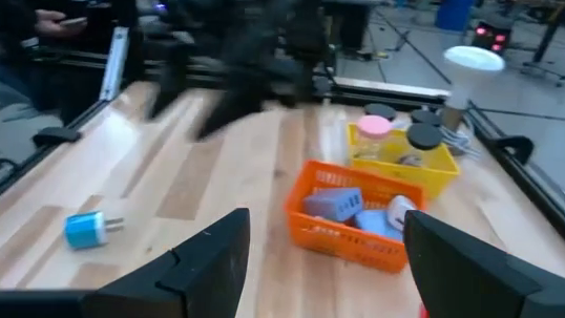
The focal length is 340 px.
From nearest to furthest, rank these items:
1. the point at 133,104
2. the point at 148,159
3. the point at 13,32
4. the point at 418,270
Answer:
the point at 418,270 < the point at 148,159 < the point at 133,104 < the point at 13,32

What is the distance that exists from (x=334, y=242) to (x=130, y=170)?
30.1cm

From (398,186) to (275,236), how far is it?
0.549 feet

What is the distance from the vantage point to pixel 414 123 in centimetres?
48.4

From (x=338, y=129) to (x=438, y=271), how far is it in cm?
58.4

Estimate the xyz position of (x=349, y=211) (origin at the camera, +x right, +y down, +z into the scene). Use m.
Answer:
(0.079, 0.062, 0.398)

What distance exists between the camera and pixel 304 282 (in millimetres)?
353

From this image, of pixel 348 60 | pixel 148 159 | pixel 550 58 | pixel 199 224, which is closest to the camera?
pixel 199 224

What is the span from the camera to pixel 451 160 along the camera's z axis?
48.3 cm

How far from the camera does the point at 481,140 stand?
661mm

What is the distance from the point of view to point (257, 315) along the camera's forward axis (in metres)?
0.318

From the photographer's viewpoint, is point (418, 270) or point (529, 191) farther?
point (529, 191)

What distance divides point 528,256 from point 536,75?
15.552 feet

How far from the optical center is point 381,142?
454 mm

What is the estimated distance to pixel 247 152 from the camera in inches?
21.81

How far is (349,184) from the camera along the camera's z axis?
452mm

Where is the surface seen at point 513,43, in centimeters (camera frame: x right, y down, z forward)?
(309.4, -155.0, 446.2)

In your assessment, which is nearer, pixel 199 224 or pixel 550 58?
pixel 199 224

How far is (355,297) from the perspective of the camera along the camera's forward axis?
34.2 centimetres

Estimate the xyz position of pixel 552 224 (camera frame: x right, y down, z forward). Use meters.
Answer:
(0.387, 0.093, 0.468)

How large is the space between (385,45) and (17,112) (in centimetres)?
379.1

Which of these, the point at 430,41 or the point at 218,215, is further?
the point at 430,41

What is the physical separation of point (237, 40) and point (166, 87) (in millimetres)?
85
